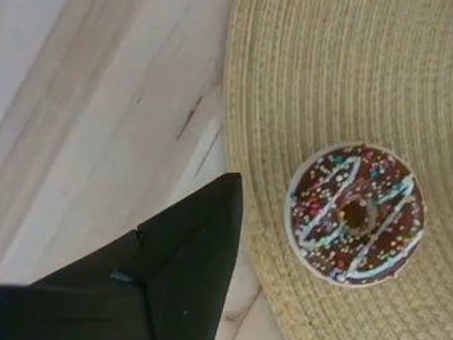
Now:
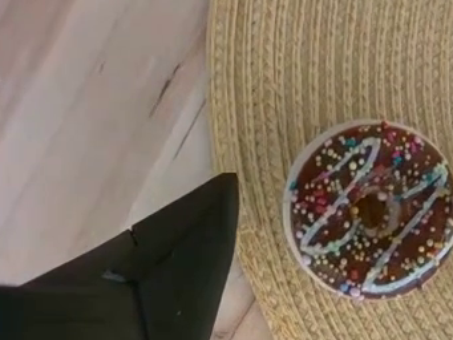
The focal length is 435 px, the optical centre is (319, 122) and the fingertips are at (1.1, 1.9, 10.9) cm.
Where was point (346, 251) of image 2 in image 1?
[334, 245]
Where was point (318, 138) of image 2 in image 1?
[312, 157]
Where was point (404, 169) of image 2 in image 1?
[379, 180]
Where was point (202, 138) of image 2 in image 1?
[219, 157]
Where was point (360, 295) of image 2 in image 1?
[345, 280]
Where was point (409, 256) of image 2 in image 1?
[384, 249]
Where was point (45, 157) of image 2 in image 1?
[92, 172]
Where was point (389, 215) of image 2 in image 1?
[368, 217]
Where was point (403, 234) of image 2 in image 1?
[379, 232]
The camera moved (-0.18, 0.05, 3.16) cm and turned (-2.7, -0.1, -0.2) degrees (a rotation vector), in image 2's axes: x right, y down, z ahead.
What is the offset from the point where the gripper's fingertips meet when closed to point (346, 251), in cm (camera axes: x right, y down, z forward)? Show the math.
In image 1: (334, 245)
Lens distortion: small
Corrected for the turn = (334, 245) rotated by (2.7, 0.1, 0.2) degrees = (334, 223)
Disparity in y = 223 - 251 = -28 px
Pixels from centre = 223 - 122 = 101 px
Depth = (focal length * move down - pixels from centre * move ahead) / disparity = (435 * 0.05 - 101 * 3.16) / (-28) = (21.75 - 319.16) / (-28) = -297.41 / (-28) = 10.6 cm
Right of the camera = (x - centre x) * depth / focal length = (346 - 319) * 10.6 / 435 = 0.7 cm
Down from the camera = (y - centre y) * depth / focal length = (251 - 122) * 10.6 / 435 = 3.1 cm
From the fingertips = (right, down, depth) - fingertips = (0.7, 3.1, 10.6) - (1.1, 1.9, 10.9) = (-0.4, 1.2, -0.3) cm
Between the fingers? maybe
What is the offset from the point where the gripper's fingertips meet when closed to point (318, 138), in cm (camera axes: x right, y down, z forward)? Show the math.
In image 1: (312, 157)
Lens distortion: small
Corrected for the turn = (312, 157) rotated by (2.7, 0.1, 0.2) degrees = (313, 136)
Disparity in x = 313 - 318 = -5 px, too small to triangulate
Estimated depth ≈ 11.6 cm
Right of the camera = (x - centre x) * depth / focal length = (318 - 319) * 11.6 / 435 = 0.0 cm
Down from the camera = (y - centre y) * depth / focal length = (138 - 122) * 11.6 / 435 = 0.4 cm
From the fingertips = (right, down, depth) - fingertips = (0.0, 0.4, 11.6) - (1.1, 1.9, 10.9) = (-1.1, -1.5, 0.7) cm
Between the fingers? maybe
